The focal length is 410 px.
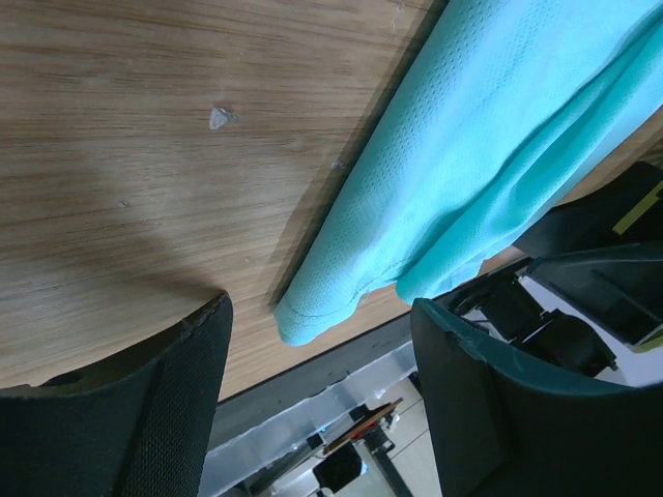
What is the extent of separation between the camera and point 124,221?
0.300 feet

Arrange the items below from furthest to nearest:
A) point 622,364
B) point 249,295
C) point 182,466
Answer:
point 622,364
point 249,295
point 182,466

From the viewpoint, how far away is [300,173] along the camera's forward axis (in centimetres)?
11.6

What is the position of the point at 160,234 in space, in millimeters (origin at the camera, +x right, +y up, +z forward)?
(-43, 4, 102)

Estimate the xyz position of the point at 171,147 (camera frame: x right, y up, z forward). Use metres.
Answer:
(-0.033, 0.021, 0.083)

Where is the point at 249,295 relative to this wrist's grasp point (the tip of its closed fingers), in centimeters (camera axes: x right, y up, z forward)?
(-2.9, 0.1, 0.9)

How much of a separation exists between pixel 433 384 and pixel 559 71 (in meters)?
0.120

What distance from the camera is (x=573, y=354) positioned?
0.446m

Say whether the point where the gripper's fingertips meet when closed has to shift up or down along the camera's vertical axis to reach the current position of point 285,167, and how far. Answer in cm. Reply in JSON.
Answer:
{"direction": "up", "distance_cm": 4.1}

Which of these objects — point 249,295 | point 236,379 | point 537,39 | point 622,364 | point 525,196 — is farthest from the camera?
point 622,364

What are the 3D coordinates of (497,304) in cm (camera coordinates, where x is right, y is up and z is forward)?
(20.6, -6.8, 50.6)

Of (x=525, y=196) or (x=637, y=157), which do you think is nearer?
(x=525, y=196)

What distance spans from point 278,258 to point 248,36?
86mm

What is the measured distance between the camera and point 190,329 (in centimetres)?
10.4

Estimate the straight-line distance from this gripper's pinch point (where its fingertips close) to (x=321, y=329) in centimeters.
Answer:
3.7

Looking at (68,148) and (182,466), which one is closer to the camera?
(68,148)

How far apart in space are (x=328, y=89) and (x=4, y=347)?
0.103 metres

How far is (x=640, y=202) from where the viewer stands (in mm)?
295

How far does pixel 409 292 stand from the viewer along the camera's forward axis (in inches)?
8.76

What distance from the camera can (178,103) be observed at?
76mm

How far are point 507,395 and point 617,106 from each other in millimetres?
159

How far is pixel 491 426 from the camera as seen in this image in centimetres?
7.7

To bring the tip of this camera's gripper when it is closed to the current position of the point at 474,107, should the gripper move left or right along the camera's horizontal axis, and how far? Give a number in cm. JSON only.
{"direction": "right", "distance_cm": 4.9}

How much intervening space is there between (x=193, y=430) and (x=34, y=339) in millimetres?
48

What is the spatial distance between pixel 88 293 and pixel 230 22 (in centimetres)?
7.5

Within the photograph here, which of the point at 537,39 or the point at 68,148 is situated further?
the point at 537,39

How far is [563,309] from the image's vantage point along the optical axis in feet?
1.641
